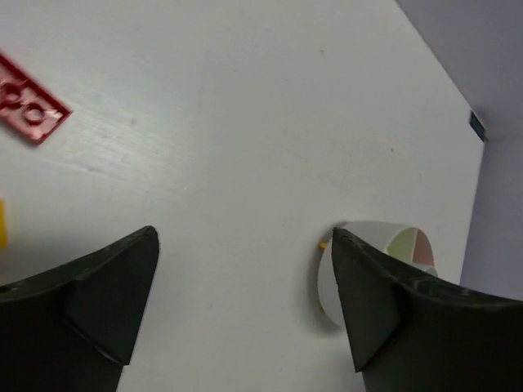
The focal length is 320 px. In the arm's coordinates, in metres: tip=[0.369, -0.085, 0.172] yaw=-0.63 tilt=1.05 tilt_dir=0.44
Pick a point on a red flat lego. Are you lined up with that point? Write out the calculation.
Red flat lego: at (29, 102)
Spot straight below the gripper: (130, 214)
Offset right in the picture ≈ -0.072 m
Offset up in the picture ≈ 0.080 m
Picture right, in the arm's axes = (cos(yaw), sin(yaw)) = (cos(-0.63), sin(-0.63)) = (0.808, -0.589)
Picture up, in the arm's axes = (-sin(yaw), cos(yaw)) = (0.589, 0.808)
Move = offset right × picture right + offset up × picture up = -0.072 × (0.808, -0.589) + 0.080 × (0.589, 0.808) = (-0.011, 0.107) m
Target = tip + move = (0.369, -0.085) + (-0.011, 0.107) = (0.358, 0.022) m
Length of the move = √((-0.011)² + 0.107²) = 0.108 m
Lined up (within 0.02 m)? 0.108 ≥ 0.02, so no
